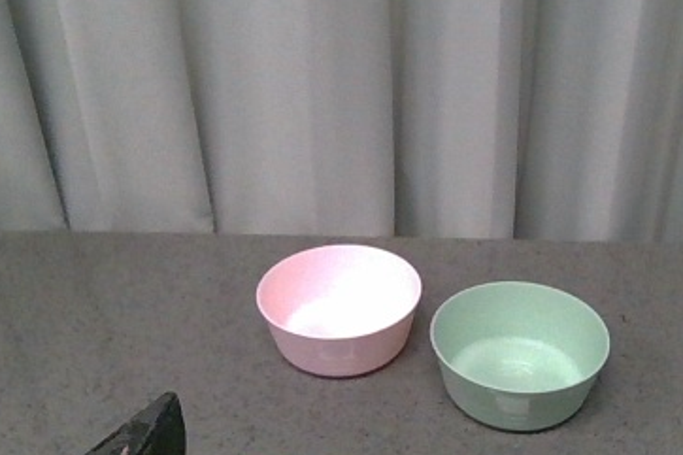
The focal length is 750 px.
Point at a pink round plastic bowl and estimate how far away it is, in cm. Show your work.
Location: (334, 303)
Endpoints: (259, 310), (414, 310)
Apparent span = 414 − 259 = 155 px
Real span ≈ 11.3 cm
Depth = focal length × real span ÷ apparent span = 750 × 11.3 ÷ 155 = 54.7 cm
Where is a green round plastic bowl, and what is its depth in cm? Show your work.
Location: (519, 348)
Endpoints: (438, 356), (606, 356)
Apparent span = 606 − 438 = 168 px
Real span ≈ 11.3 cm
Depth = focal length × real span ÷ apparent span = 750 × 11.3 ÷ 168 = 50.4 cm
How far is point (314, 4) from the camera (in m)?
0.590
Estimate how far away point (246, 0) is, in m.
0.605
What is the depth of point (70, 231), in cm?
71.9
